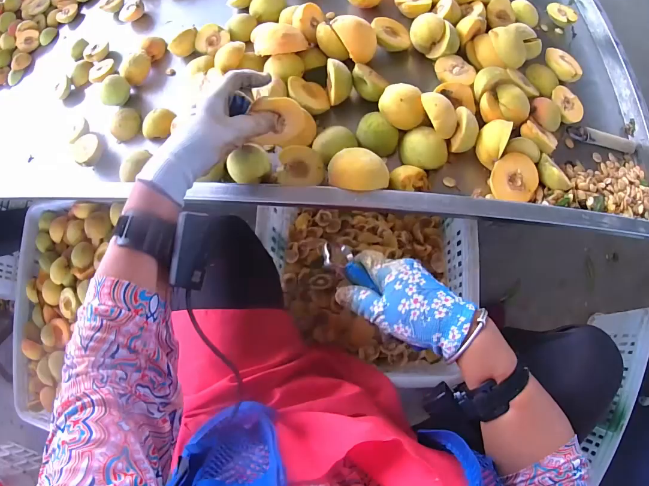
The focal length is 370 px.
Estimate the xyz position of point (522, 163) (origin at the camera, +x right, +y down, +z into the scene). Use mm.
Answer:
(247, -95, 397)

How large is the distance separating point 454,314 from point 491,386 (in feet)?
0.249

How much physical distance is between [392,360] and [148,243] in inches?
17.69

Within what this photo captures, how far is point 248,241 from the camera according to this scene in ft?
1.762

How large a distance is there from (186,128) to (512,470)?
462 mm

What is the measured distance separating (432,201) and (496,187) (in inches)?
3.74

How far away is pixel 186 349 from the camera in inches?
17.40

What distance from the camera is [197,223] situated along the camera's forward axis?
0.313m

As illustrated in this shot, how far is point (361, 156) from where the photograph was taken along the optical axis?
0.399 m

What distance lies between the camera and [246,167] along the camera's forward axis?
427 millimetres

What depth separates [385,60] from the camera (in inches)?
19.72

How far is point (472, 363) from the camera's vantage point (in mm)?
295

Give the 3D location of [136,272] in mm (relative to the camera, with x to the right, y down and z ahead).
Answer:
(-165, 27, 295)

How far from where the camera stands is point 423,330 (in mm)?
307

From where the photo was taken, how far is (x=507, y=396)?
0.277 metres

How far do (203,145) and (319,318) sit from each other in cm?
39.7

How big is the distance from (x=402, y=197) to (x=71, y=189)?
1.807 ft

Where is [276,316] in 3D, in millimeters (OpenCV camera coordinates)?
(-63, 98, 482)
